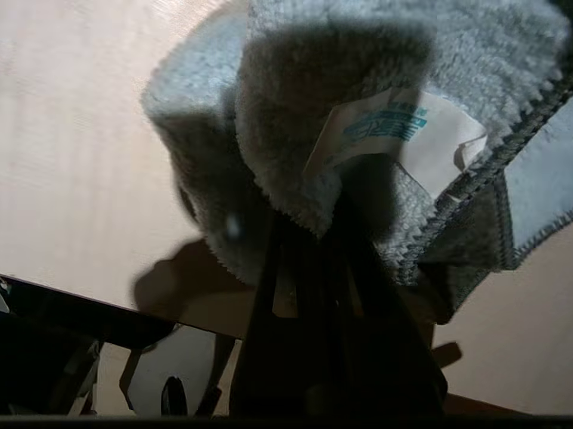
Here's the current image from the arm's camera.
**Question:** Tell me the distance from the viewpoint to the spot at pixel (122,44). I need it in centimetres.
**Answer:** 13.8

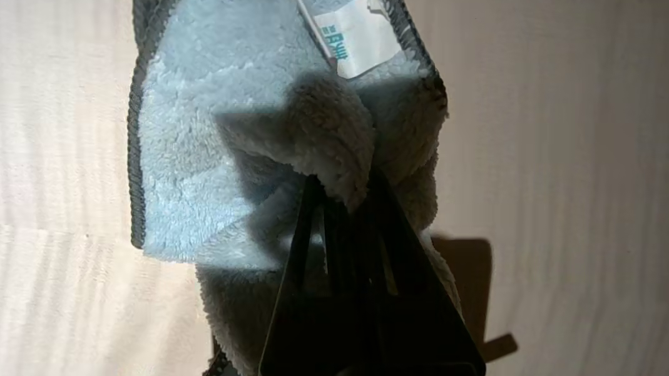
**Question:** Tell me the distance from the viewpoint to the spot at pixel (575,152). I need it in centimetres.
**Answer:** 19.6

